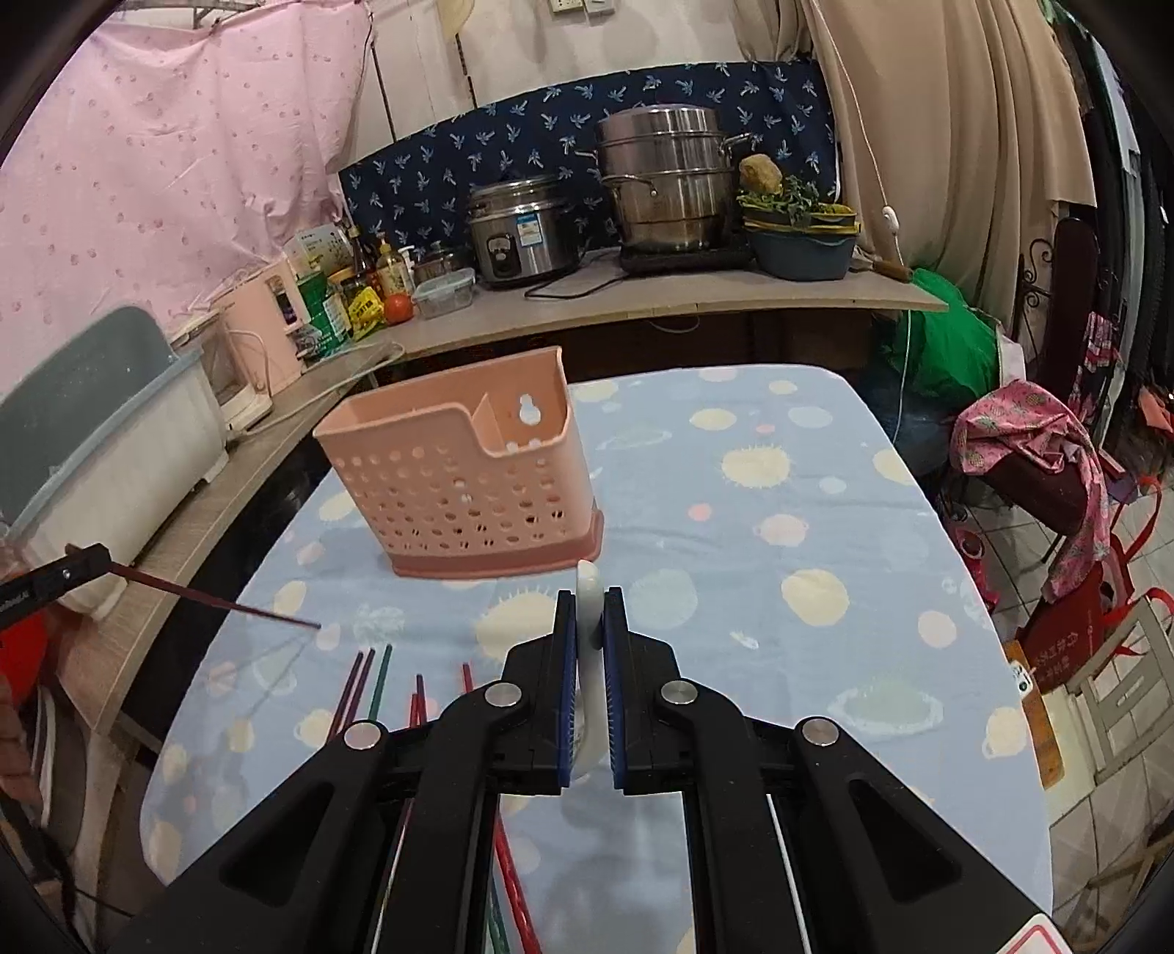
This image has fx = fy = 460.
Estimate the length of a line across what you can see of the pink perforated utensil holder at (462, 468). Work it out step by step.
Real span ≈ 16.0 cm
Edges: (433, 373), (483, 577)
Span in pixels = √((483 - 433)² + (577 - 373)²) = 210 px
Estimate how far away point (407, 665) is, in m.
0.293
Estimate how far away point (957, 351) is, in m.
0.698
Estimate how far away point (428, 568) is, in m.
0.355
